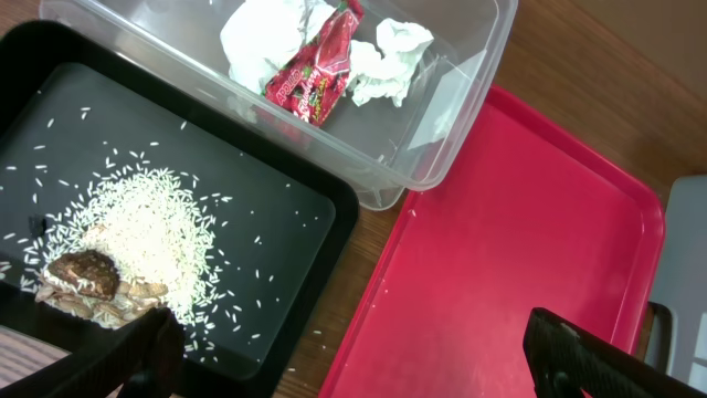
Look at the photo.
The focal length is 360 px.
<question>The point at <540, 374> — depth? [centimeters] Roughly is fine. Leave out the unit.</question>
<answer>9</answer>
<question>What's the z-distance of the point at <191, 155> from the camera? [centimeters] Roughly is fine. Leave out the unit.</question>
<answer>29</answer>
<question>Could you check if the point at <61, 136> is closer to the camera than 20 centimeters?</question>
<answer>no</answer>
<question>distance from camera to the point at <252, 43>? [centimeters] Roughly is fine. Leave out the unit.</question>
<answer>29</answer>
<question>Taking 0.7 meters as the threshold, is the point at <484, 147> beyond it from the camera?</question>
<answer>no</answer>
